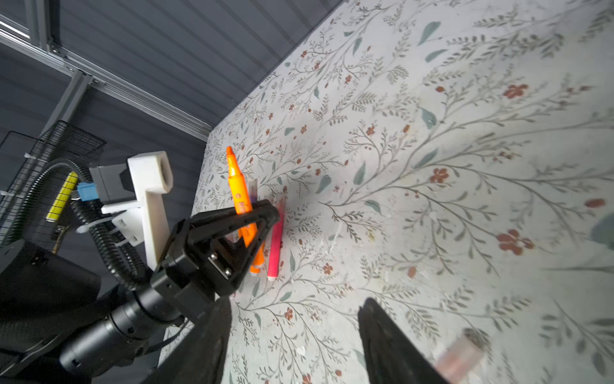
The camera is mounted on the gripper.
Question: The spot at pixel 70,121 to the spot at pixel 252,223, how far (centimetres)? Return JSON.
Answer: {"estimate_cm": 72.9}

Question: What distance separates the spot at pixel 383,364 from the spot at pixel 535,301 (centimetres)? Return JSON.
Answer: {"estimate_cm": 16.0}

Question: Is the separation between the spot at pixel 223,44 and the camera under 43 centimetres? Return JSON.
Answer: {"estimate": false}

